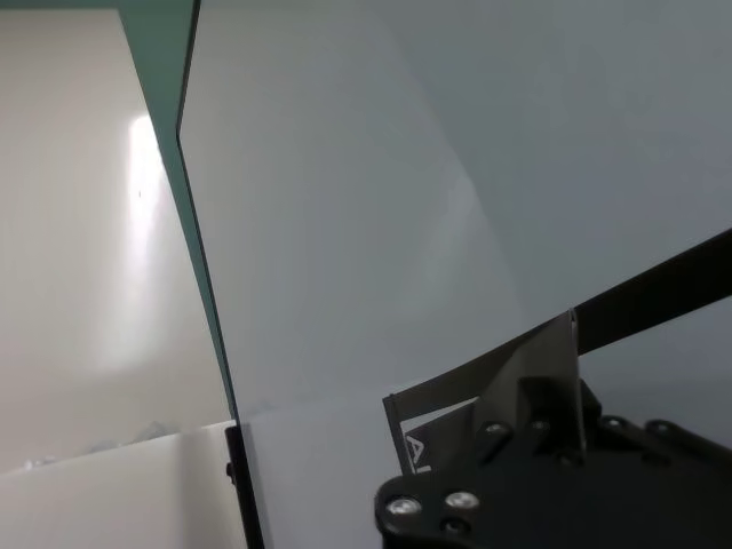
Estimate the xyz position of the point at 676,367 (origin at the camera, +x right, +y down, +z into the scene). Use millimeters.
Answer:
(93, 26, 216)

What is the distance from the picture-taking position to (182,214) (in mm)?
1452

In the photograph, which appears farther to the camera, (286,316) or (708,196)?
(286,316)

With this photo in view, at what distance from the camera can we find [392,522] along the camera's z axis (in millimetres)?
111

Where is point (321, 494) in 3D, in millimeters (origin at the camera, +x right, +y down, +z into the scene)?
(-45, 173, 569)

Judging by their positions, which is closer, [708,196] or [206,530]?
[708,196]

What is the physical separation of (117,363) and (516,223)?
104.6 centimetres

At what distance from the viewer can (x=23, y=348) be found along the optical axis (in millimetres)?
1161

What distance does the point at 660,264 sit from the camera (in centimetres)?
21.8

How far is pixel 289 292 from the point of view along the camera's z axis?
1.870 ft

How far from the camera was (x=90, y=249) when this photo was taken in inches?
51.36

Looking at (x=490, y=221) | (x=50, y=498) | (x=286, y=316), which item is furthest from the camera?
(x=50, y=498)

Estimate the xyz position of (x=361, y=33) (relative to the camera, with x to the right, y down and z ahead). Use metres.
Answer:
(-0.008, -0.138, 0.385)

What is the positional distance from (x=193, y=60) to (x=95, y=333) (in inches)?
24.70

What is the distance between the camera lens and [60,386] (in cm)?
114.1

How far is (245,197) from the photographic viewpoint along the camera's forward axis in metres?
0.652

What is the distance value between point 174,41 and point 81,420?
1057mm

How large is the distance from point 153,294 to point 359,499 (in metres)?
0.903

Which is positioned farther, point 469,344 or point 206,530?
point 206,530

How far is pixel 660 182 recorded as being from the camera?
215 mm

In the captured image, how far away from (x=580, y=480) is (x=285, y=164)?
1.458 ft

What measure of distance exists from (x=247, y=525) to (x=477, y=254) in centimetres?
60.0

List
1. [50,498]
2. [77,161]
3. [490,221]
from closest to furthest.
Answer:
[490,221] → [50,498] → [77,161]
